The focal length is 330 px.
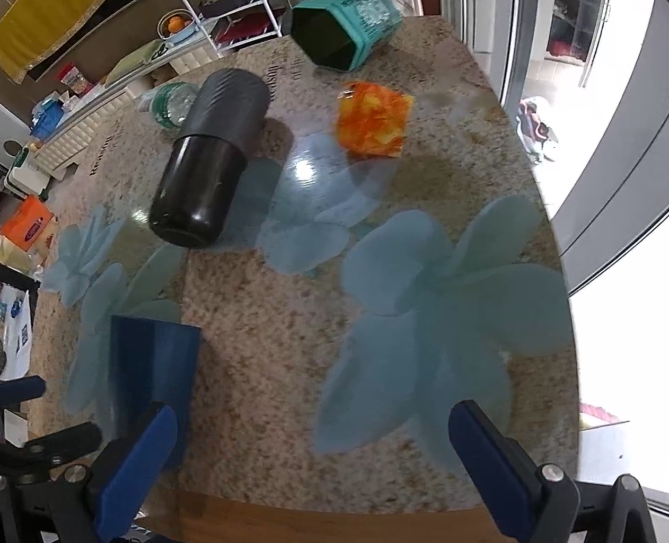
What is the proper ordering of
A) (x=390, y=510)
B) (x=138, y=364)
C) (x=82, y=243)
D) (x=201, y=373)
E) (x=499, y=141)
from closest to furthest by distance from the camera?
(x=390, y=510) < (x=138, y=364) < (x=201, y=373) < (x=499, y=141) < (x=82, y=243)

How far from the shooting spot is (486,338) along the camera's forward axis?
0.686 feet

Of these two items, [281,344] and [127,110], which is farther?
[127,110]

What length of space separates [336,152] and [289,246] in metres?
0.104

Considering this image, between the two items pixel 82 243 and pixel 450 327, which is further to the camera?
pixel 82 243

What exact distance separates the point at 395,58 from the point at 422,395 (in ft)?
1.231

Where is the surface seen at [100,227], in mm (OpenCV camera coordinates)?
(-306, -69, 348)

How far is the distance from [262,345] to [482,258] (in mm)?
182

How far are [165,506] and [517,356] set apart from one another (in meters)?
0.317

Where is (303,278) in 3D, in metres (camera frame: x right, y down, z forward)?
(-0.024, 0.006, 0.254)

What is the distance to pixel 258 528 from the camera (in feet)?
0.611

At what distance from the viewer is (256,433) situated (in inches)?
8.52

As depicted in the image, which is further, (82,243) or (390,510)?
(82,243)

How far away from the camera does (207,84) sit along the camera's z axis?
270 millimetres

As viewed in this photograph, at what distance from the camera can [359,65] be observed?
0.336m

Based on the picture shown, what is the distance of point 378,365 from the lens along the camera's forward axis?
0.218 meters

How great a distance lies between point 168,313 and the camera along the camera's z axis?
0.891 ft

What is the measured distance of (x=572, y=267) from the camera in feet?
1.894

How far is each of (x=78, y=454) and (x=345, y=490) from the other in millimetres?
177

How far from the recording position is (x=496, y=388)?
0.195m

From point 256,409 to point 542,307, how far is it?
0.230 metres

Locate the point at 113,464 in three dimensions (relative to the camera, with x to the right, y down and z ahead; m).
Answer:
(-0.059, 0.050, 0.060)

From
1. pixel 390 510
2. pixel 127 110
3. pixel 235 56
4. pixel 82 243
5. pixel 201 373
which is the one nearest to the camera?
pixel 390 510
